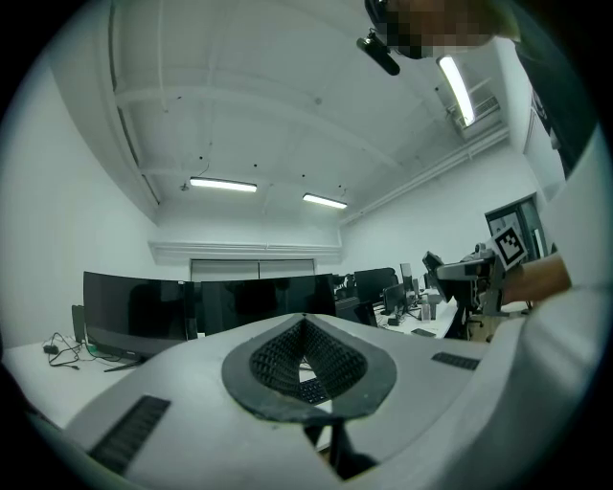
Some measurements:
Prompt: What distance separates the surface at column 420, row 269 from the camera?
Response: 2.71 metres

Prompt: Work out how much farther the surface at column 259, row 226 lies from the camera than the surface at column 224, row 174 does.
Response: 1.17 metres

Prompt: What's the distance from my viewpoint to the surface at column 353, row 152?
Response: 2.56 metres

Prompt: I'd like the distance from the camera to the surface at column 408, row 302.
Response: 0.92 metres

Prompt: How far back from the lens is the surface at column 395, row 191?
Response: 2.98 metres

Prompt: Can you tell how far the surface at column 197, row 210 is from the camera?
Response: 3.17 metres

